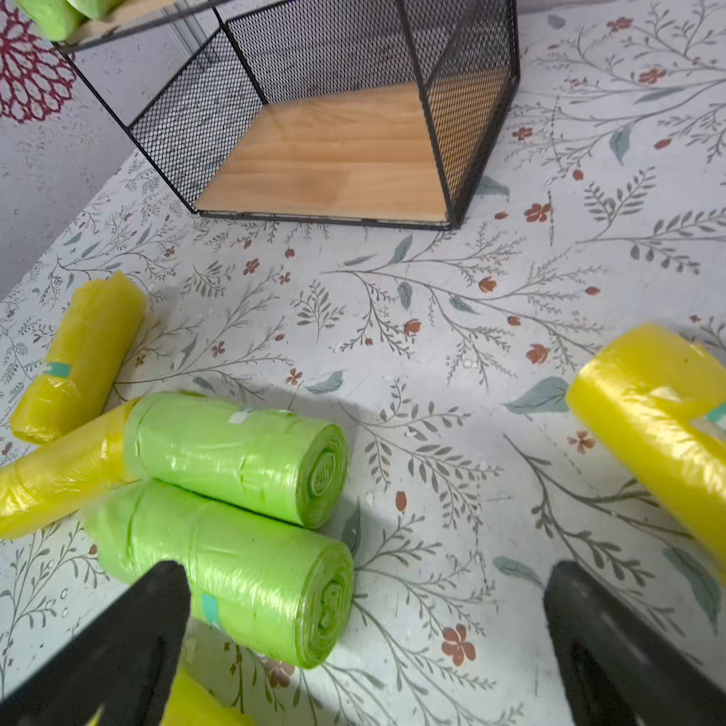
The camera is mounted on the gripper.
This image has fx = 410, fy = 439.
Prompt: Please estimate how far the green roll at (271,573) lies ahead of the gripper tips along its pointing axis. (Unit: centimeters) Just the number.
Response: 5.2

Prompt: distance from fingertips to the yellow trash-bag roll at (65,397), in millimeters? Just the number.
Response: 313

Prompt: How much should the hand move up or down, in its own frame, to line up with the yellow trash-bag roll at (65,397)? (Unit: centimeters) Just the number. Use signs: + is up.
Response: -7.6

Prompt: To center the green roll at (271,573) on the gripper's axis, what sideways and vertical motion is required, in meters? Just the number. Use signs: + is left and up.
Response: +0.041, -0.066

